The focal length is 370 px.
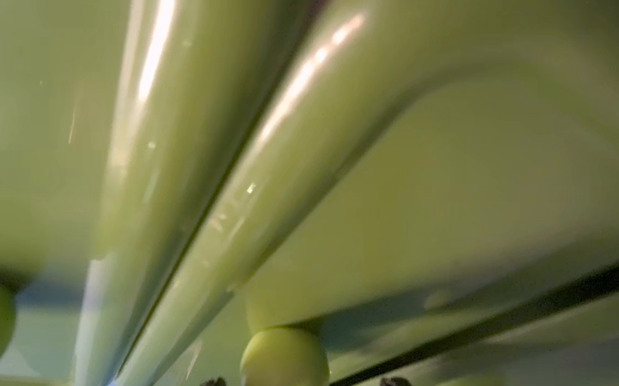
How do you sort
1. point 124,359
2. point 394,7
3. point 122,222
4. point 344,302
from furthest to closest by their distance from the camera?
point 124,359 > point 344,302 > point 122,222 > point 394,7

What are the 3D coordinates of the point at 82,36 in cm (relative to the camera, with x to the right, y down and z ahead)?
(-2.6, -1.7, 4.2)

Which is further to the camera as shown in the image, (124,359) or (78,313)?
(124,359)

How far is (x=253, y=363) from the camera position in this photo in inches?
3.50

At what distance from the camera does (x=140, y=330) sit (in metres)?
0.10

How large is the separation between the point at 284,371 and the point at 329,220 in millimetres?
45

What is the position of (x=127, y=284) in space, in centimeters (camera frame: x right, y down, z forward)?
(-3.9, 1.8, 7.6)

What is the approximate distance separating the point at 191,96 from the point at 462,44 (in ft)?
0.10

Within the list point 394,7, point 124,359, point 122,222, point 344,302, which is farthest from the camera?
point 124,359

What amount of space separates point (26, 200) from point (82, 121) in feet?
0.07

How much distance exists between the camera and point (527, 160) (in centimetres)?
5.0

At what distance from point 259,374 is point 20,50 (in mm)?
76

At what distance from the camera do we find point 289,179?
0.172ft

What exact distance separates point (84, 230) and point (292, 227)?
0.04 meters

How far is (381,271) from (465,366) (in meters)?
0.05

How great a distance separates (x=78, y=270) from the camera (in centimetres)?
7.4

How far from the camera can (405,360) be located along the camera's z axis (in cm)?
10.6

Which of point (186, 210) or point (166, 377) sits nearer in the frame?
point (186, 210)

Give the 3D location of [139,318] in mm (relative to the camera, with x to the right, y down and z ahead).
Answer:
(-45, 31, 94)

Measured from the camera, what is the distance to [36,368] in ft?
0.39

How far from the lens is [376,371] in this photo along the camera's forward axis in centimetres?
11.5

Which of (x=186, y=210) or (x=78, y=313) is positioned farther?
(x=78, y=313)

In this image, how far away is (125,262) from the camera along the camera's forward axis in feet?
0.23
